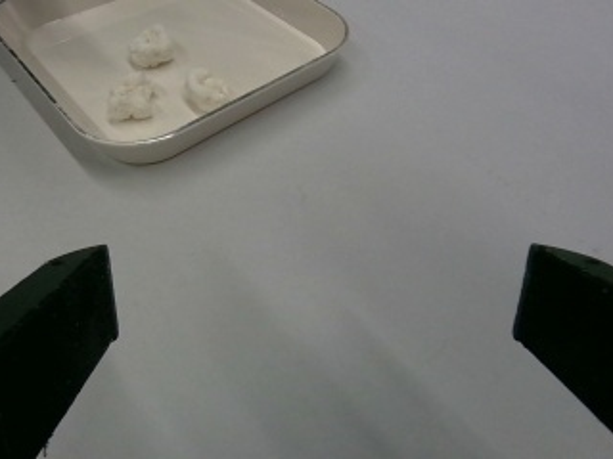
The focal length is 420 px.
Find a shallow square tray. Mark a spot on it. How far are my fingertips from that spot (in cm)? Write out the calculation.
Where the fingertips would meet: at (307, 253), depth ≈ 11.2 cm
Shallow square tray: at (265, 43), depth ≈ 23.7 cm
Forward = object depth − fingertip depth = 23.7 − 11.2 = 12.5 cm
Right of the fingertips ≈ -1.4 cm
Down from the fingertips ≈ -11.3 cm
Distance = √(forward² + right² + down²) = √(12.5² + (-1.4)² + (-11.3)²) = 16.9 cm
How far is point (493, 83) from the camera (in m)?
0.23
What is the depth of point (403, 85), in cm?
22.3
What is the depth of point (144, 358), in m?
0.13
